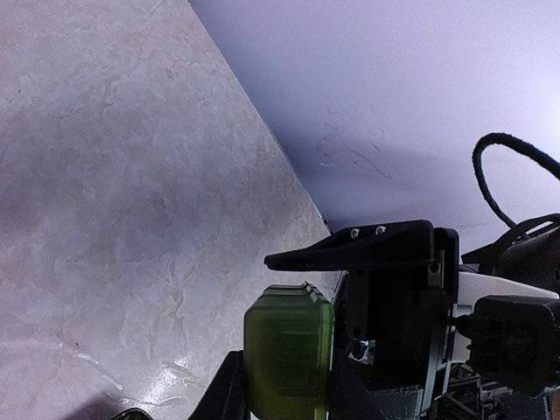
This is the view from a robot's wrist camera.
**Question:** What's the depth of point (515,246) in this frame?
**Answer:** Around 7 inches

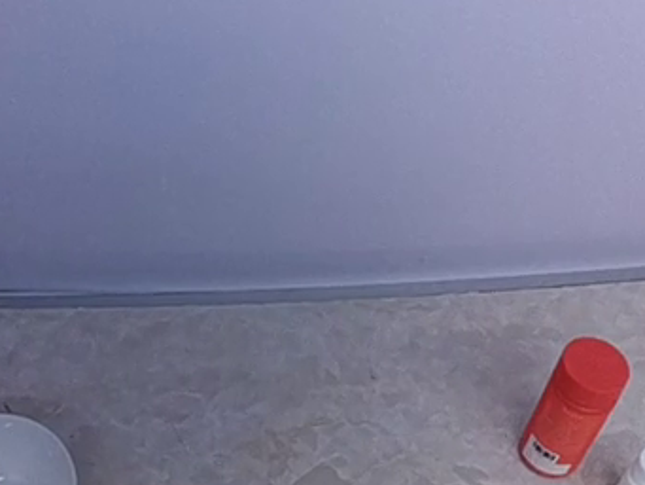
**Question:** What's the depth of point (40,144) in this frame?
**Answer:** Around 20 inches

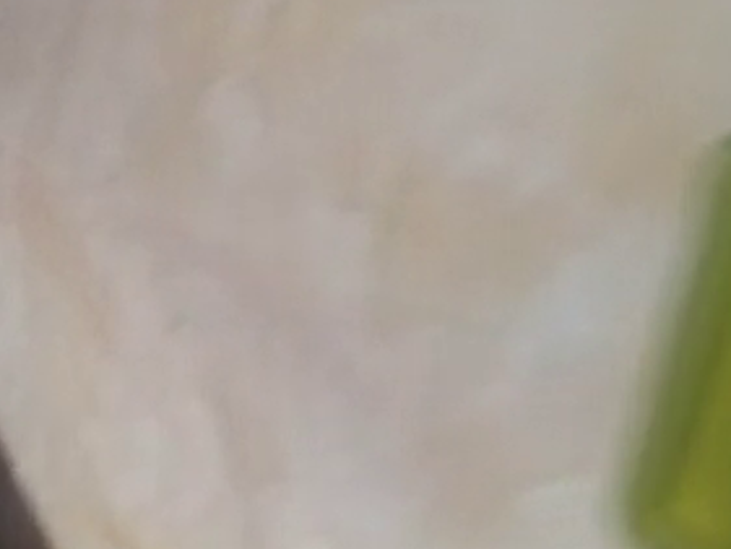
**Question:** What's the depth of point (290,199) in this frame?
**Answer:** Around 8 inches

